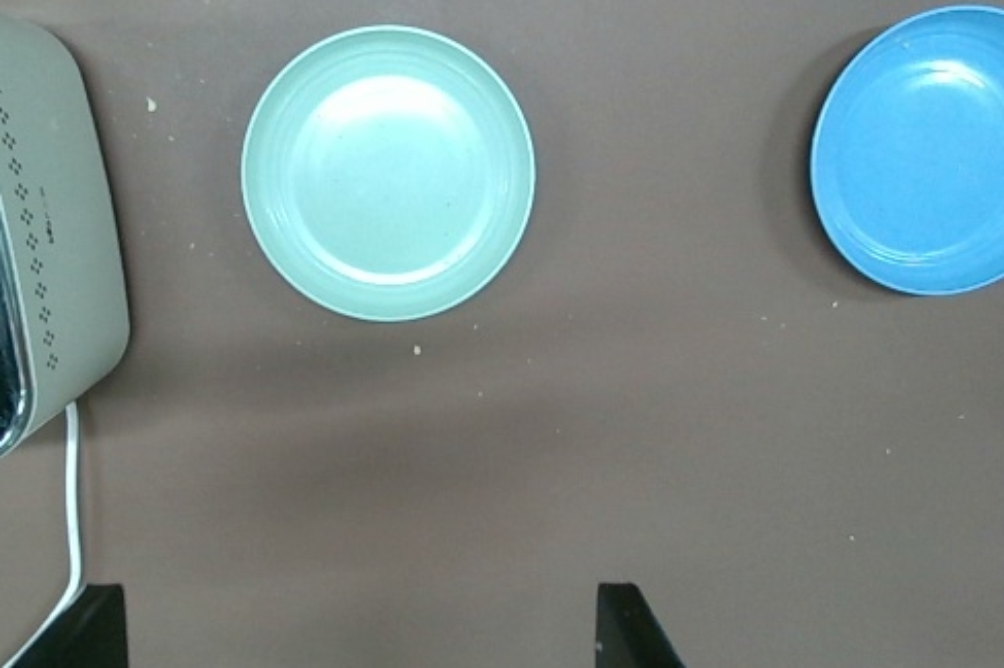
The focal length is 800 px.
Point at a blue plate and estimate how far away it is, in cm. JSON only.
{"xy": [941, 130], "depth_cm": 56.4}
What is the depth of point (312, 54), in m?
0.522
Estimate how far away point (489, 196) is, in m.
0.556
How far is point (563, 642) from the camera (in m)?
0.634
